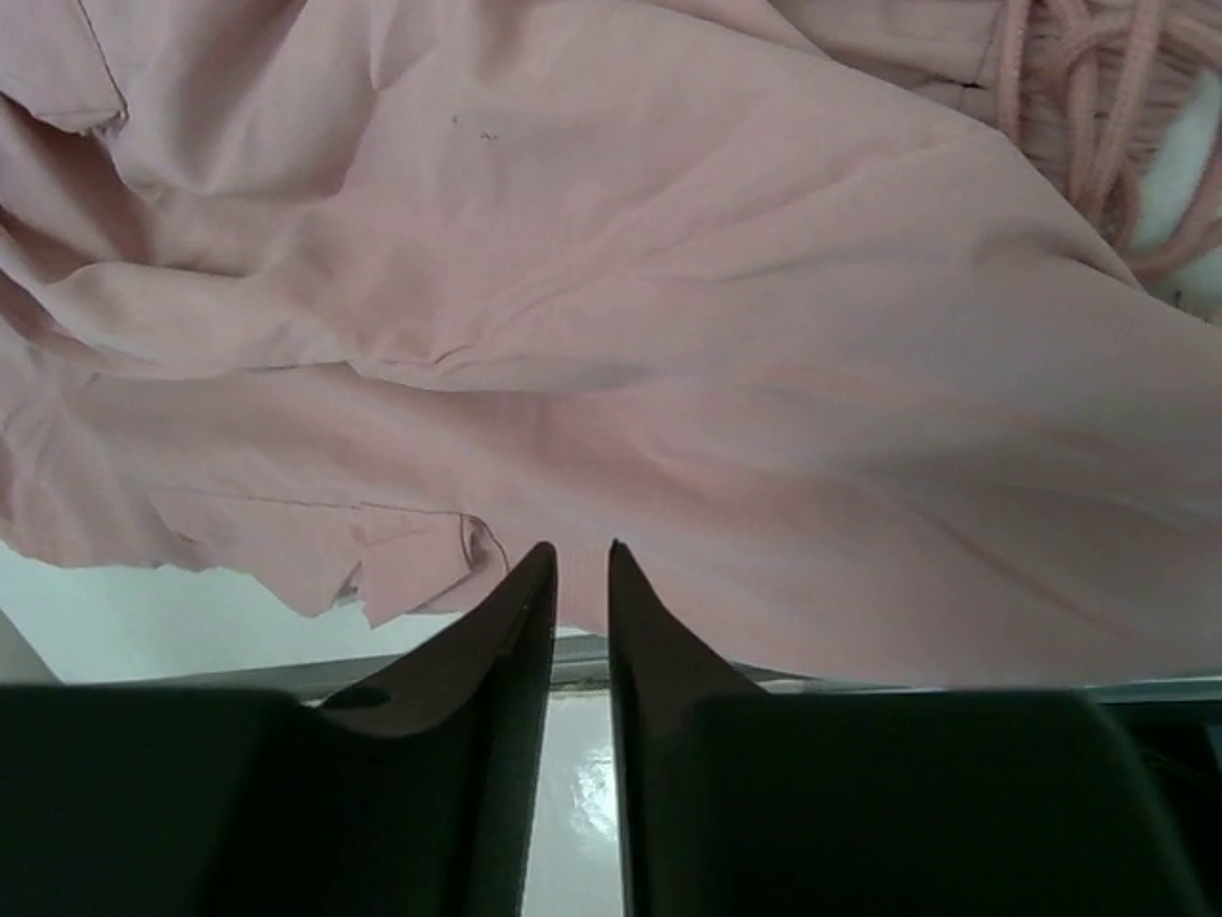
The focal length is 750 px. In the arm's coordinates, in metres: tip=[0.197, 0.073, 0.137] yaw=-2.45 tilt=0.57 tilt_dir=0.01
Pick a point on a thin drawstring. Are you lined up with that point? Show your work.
Thin drawstring: at (1100, 172)
Spot straight below the gripper: (763, 346)
Gap right in the image ~ 0.080 m
Gap up in the image ~ 0.061 m
Image right, in the arm's axes = (cos(yaw), sin(yaw)) = (cos(-2.45), sin(-2.45)) = (-0.770, -0.638)
Image up, in the arm's axes = (-sin(yaw), cos(yaw)) = (0.638, -0.770)
Move = gap right * image right + gap up * image up = 0.080 * (-0.770, -0.638) + 0.061 * (0.638, -0.770) = (-0.023, -0.098) m
Goal = tip + move = (0.197, 0.073) + (-0.023, -0.098) = (0.174, -0.025) m
Length of the move = sqrt((-0.023)**2 + (-0.098)**2) = 0.101 m
Lined up (within 0.02 m)? 0.101 >= 0.02, so no
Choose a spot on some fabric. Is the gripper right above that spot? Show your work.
Fabric: at (392, 295)
Spot straight below the gripper: (763, 346)
Gap right in the image ~ -0.116 m
Gap up in the image ~ 0.012 m
Image right, in the arm's axes = (cos(yaw), sin(yaw)) = (cos(-2.45), sin(-2.45)) = (-0.770, -0.638)
Image up, in the arm's axes = (-sin(yaw), cos(yaw)) = (0.638, -0.770)
Move = gap right * image right + gap up * image up = -0.116 * (-0.770, -0.638) + 0.012 * (0.638, -0.770) = (0.097, 0.065) m
Goal = tip + move = (0.197, 0.073) + (0.097, 0.065) = (0.294, 0.138) m
Length of the move = sqrt(0.097**2 + 0.065**2) = 0.117 m
Lined up (within 0.02 m)? 0.117 >= 0.02, so no
